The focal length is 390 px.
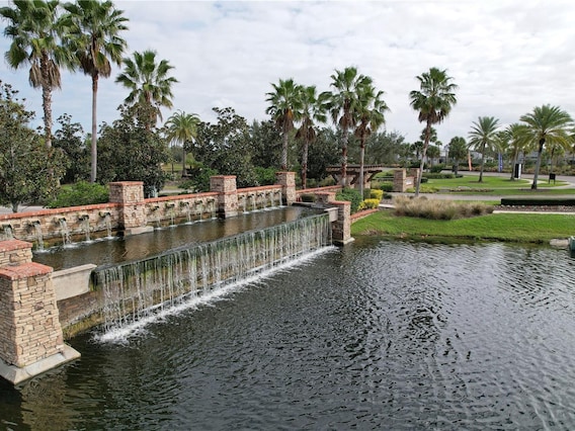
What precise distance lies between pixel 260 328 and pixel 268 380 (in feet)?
8.60

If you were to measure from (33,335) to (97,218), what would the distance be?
8982mm

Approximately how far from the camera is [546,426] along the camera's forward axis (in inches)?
312

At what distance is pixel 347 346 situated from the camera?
1080cm

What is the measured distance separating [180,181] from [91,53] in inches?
1068

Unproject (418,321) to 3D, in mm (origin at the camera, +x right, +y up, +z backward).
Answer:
(4134, -3341, -12565)

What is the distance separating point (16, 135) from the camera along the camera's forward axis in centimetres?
1724

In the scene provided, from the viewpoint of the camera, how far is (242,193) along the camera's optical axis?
2541 centimetres

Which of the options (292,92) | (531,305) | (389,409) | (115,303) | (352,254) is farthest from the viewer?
(292,92)

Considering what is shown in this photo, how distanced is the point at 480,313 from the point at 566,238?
15377 millimetres

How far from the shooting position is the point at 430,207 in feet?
95.4

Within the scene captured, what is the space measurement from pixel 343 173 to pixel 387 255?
647 inches

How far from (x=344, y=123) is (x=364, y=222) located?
9449 mm

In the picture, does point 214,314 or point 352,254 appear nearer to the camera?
point 214,314

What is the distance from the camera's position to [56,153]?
19413 mm

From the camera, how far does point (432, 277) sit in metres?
17.2

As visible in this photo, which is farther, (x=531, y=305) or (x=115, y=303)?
(x=531, y=305)

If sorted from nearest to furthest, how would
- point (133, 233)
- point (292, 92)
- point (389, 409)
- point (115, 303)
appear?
1. point (389, 409)
2. point (115, 303)
3. point (133, 233)
4. point (292, 92)

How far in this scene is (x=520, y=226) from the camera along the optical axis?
26572 mm

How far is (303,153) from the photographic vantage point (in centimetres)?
4029

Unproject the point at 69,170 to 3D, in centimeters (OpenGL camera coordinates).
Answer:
(-2352, 486, -4172)

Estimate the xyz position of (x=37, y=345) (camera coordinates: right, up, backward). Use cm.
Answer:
(-587, -306, -909)

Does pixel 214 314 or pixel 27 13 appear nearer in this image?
pixel 214 314
